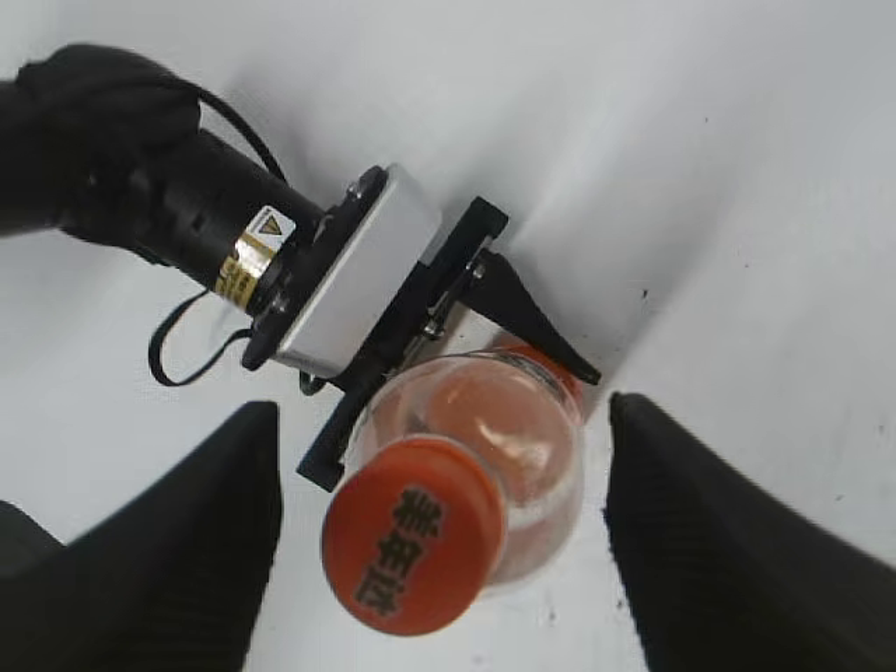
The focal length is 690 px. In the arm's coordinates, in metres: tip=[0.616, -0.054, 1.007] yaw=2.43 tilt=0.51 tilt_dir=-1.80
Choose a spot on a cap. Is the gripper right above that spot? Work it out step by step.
Cap: pixel (412, 553)
Going straight down, the gripper lands at: (444, 454)
Gap right in the picture ≈ -0.002 m
Gap up in the picture ≈ -0.013 m
Picture right, in the arm's axes = (cos(yaw), sin(yaw)) = (cos(2.43), sin(2.43)) = (-0.757, 0.653)
Picture up, in the arm's axes = (-sin(yaw), cos(yaw)) = (-0.653, -0.757)
Move = gap right × picture right + gap up × picture up = -0.002 × (-0.757, 0.653) + (-0.013) × (-0.653, -0.757) = (0.010, 0.009) m
Target = tip + move = (0.616, -0.054) + (0.010, 0.009) = (0.626, -0.045) m
Distance to move = √(0.010² + 0.009²) = 0.013 m
Lined up (within 0.02 m)? 0.013 < 0.02, so yes
